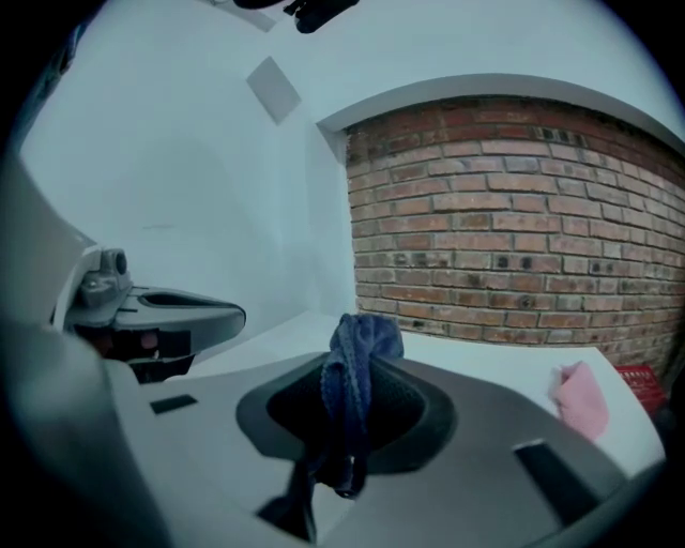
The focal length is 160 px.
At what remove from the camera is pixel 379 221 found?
0.55m

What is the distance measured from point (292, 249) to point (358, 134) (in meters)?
0.53

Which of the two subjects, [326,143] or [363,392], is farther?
[326,143]

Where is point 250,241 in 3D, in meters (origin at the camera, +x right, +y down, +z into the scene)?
(-0.297, -0.104, 0.457)

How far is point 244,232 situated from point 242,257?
2.99 inches

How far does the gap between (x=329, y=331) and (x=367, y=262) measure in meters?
0.31

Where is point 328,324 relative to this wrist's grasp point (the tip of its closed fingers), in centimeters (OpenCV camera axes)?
(-4.2, 8.6, 32.4)

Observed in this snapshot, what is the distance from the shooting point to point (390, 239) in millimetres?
545

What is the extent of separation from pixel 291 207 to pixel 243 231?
6.71 inches

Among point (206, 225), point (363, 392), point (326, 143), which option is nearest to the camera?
point (363, 392)

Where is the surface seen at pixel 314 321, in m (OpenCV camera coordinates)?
(-0.092, 0.138, 0.453)

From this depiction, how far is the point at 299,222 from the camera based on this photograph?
48.2cm

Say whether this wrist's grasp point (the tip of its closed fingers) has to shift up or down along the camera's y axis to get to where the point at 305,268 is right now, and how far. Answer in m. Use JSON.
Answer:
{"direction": "up", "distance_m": 0.073}

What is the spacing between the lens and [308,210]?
0.46 metres

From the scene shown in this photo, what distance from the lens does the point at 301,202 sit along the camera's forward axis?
46.5 cm

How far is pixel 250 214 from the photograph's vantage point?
17.72 inches

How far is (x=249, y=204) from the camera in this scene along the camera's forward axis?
1.457 ft

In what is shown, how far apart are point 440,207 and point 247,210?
0.60m

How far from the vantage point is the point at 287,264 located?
1.801 feet

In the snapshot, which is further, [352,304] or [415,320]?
[352,304]

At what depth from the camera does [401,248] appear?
20.82 inches

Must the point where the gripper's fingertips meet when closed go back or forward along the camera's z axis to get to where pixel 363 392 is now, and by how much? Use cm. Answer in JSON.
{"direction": "back", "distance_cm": 2.5}

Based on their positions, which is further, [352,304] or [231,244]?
[352,304]

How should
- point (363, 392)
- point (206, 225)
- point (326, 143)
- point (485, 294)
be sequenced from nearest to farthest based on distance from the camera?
point (363, 392)
point (206, 225)
point (485, 294)
point (326, 143)

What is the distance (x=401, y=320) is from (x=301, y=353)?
1.316 feet

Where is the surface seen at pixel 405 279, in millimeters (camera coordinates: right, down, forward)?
(206, 19, 541)

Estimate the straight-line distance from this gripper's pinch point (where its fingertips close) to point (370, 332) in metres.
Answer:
0.03
